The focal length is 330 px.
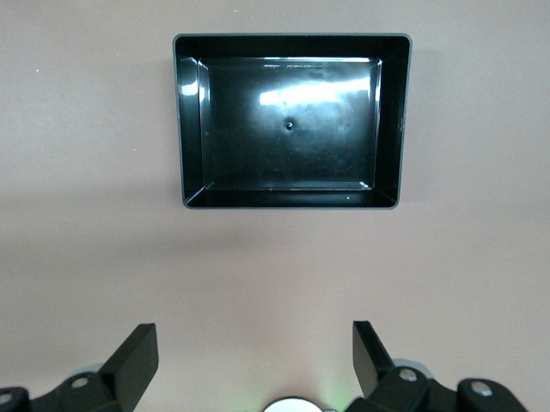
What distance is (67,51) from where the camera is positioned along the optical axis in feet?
1.758

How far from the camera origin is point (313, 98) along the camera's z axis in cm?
55.0

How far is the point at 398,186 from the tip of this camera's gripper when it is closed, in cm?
39.1

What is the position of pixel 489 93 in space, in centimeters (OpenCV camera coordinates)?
(34.9, -18.8, 54.2)

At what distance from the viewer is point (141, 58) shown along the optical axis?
0.537 metres

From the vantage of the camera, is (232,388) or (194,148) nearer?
(194,148)

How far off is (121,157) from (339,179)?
1.252 feet

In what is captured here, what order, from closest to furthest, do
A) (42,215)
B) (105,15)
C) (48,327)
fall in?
(105,15) < (42,215) < (48,327)

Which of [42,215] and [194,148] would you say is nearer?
[194,148]

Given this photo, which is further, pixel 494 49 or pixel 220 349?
pixel 220 349

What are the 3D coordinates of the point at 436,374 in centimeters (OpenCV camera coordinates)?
(32.5, 34.1, 67.0)

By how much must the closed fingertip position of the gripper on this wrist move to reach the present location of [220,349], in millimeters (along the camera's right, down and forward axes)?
(-102, 225, 497)

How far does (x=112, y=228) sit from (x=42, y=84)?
10.46 inches

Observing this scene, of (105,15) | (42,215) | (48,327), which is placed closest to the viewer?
(105,15)

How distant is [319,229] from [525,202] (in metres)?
0.368

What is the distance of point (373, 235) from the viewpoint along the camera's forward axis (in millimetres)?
604

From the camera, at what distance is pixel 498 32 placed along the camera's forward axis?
0.520 metres

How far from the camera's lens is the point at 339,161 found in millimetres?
573

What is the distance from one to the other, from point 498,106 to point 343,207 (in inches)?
12.35

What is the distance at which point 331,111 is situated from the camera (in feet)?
1.817

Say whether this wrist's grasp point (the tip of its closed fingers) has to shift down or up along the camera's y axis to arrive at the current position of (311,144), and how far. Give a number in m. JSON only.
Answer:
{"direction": "up", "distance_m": 0.167}

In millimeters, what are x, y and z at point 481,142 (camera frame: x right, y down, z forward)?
(348, -110, 561)

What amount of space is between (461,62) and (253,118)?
34.7 cm

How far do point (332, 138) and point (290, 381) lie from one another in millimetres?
493

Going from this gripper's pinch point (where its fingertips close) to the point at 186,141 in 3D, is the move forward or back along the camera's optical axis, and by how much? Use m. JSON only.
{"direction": "forward", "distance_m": 0.335}

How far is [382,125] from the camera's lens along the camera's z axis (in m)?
0.539

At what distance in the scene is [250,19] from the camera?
0.523 metres
